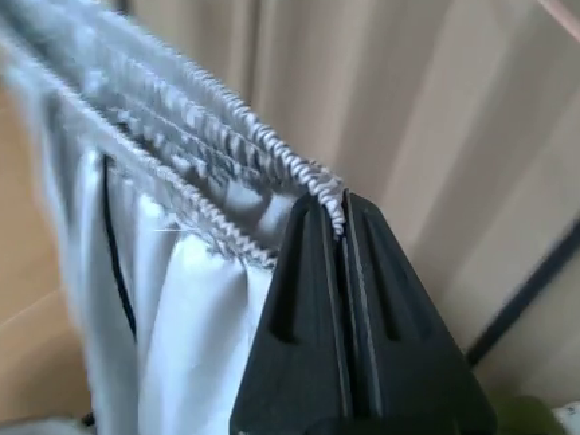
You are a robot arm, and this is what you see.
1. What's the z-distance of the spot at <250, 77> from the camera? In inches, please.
Roughly 33.7 in.
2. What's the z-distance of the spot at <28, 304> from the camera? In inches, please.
Roughly 40.8 in.
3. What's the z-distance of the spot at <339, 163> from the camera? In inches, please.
Roughly 34.3 in.
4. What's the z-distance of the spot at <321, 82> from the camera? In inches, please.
Roughly 30.0 in.
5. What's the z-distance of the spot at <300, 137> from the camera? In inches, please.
Roughly 33.2 in.
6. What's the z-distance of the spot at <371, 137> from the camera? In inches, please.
Roughly 30.6 in.
